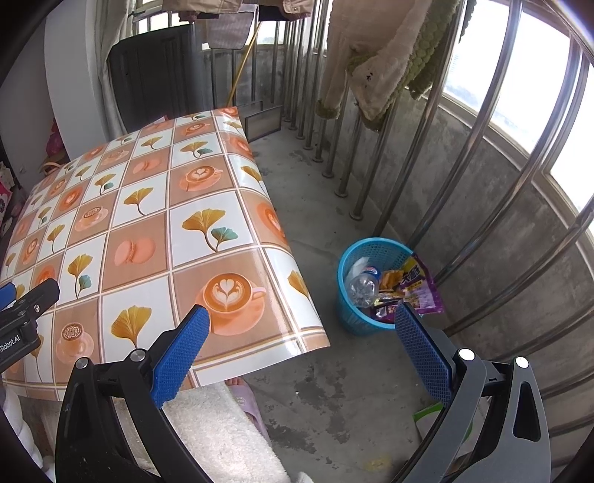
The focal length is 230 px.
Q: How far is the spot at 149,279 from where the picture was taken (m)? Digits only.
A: 0.193
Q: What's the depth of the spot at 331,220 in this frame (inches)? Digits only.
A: 36.1
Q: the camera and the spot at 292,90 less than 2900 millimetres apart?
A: Yes
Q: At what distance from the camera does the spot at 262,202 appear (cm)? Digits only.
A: 28.4
